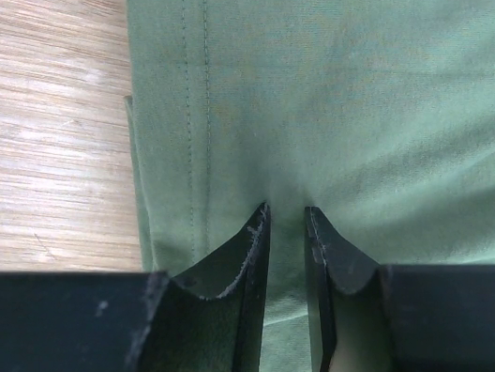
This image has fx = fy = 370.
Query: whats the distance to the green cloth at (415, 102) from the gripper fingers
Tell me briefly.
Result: Around 0.066m to the green cloth.
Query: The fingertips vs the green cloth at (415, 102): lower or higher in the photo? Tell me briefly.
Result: The fingertips are lower in the photo.
